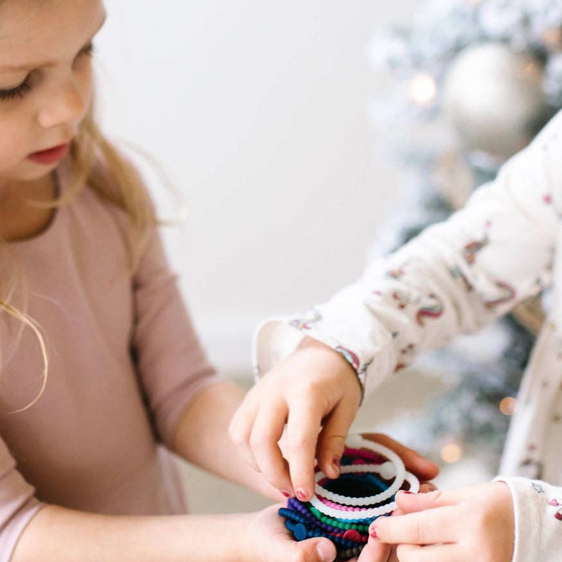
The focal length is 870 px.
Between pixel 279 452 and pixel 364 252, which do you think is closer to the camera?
pixel 279 452

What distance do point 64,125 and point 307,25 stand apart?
4.82ft

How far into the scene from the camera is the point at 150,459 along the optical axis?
98 centimetres

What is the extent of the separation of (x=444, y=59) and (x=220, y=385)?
0.73m

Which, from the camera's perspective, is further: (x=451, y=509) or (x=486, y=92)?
(x=486, y=92)

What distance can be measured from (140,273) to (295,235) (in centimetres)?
146

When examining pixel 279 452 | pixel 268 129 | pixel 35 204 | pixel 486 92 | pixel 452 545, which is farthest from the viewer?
pixel 268 129

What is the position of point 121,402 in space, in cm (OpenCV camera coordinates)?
(-17, 13, 93)

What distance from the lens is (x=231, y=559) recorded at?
77cm

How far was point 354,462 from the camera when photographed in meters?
0.80

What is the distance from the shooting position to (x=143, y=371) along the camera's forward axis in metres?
0.98

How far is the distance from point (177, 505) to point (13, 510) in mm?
302

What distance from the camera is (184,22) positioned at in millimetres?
2165

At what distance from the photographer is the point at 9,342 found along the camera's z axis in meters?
0.83

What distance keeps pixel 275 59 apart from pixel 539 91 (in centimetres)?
106

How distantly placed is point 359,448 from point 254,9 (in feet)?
5.22

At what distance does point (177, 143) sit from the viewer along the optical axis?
2.30m

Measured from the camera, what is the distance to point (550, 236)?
0.91 meters

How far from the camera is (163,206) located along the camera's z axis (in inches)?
96.0

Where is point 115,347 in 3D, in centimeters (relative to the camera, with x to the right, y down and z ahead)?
(-18, 7, 93)

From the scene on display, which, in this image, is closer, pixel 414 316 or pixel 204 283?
pixel 414 316

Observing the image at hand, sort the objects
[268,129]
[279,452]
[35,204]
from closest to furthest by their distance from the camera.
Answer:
[279,452] → [35,204] → [268,129]

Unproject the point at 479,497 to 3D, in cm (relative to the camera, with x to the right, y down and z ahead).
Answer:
(15, 16, 64)
